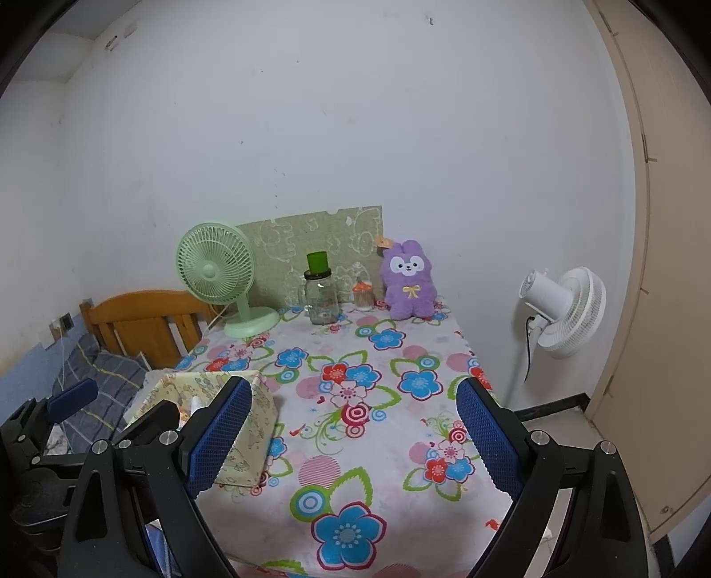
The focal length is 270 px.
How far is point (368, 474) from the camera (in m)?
0.31
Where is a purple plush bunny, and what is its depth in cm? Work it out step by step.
Location: (411, 291)
Edge pixels: (385, 284), (430, 276)
Size in the image = √((430 − 385)² + (284 − 276)²) = 46 px
Real size ≈ 12.3 cm
Depth = focal length × real size ÷ size in the image = 270 × 12.3 ÷ 46 = 72.2 cm
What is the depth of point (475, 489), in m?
0.26
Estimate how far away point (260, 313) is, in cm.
77.6
